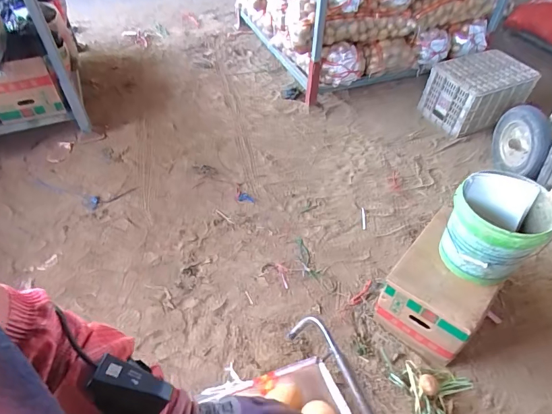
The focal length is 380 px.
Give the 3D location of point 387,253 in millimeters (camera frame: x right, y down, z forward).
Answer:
(421, 175, 1417)

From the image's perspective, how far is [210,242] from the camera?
1.468 m

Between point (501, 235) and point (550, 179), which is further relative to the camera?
point (550, 179)

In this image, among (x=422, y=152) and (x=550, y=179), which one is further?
(x=422, y=152)

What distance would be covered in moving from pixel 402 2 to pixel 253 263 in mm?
1244

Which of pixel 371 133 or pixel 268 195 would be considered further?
pixel 371 133

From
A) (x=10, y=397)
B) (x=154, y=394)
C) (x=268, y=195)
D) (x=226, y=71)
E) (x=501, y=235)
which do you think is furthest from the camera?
(x=226, y=71)

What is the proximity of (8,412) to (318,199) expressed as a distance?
1468mm

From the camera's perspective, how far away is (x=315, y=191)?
1.671 m

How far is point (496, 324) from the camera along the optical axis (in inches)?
48.23

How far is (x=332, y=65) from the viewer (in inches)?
68.37

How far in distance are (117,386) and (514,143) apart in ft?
5.520

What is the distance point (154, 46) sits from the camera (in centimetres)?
236.6

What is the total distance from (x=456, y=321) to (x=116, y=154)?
147.8 cm

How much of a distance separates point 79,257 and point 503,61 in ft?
6.588

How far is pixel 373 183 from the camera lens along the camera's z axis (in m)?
1.664

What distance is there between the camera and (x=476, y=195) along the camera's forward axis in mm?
1013

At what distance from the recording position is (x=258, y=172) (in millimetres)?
1734

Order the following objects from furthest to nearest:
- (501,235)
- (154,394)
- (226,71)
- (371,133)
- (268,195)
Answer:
(226,71) > (371,133) > (268,195) > (501,235) > (154,394)

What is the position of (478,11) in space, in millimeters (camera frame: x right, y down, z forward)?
(951, -914, 1747)

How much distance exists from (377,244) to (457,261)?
1.374 feet

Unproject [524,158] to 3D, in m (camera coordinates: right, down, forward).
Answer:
(0.985, -0.194, 1.472)

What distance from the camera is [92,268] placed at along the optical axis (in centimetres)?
135.8
